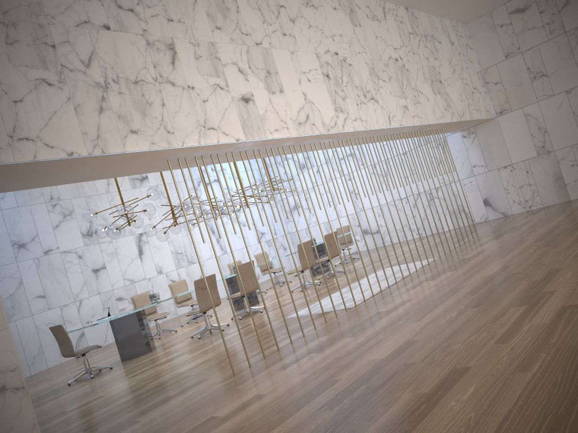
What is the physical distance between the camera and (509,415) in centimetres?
270

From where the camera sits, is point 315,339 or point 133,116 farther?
point 315,339

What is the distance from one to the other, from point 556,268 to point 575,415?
3.57 m

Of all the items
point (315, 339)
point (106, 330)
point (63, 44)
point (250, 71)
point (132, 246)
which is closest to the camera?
point (63, 44)

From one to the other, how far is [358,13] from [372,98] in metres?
1.65

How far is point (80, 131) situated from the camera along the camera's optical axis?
449 cm

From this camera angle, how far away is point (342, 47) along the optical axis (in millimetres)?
8109

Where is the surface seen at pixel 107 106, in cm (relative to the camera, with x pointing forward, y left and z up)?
(475, 172, 105)

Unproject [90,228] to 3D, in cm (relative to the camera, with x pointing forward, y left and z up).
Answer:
(1274, 506, -29)

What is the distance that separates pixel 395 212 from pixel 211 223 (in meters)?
5.63

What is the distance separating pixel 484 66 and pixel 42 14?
1104 centimetres

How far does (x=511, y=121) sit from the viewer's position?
12.5m

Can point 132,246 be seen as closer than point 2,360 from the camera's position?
No

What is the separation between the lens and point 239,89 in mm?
6116

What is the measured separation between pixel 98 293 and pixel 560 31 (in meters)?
12.6

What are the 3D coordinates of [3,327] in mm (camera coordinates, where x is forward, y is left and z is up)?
(3674, 2098, -818)

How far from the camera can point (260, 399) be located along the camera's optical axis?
4316 millimetres

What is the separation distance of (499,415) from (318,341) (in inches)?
123

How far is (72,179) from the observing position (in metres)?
5.18

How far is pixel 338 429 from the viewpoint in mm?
3211

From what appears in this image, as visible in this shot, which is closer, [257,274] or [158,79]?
[158,79]

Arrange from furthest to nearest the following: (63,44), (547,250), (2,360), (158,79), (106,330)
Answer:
(106,330) → (547,250) → (158,79) → (63,44) → (2,360)

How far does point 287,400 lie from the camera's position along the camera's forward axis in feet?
13.4
